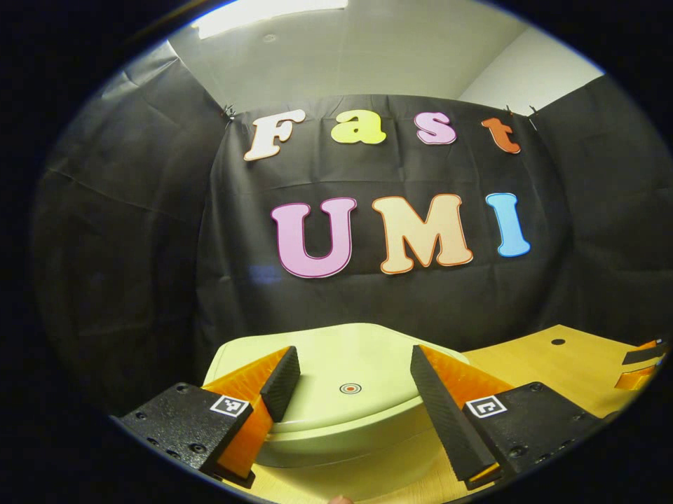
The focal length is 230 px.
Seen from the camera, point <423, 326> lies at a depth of 0.658 metres.
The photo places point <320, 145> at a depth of 0.774 metres.
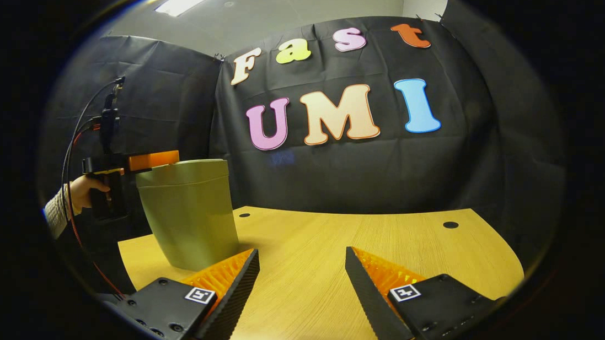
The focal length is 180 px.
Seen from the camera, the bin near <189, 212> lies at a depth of 0.286 metres.
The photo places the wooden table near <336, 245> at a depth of 0.444 metres.
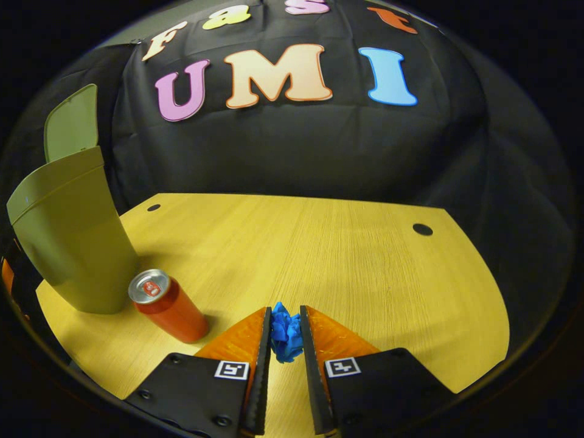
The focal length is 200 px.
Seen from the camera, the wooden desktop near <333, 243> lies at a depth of 0.384 metres.
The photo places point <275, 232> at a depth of 0.430 metres.
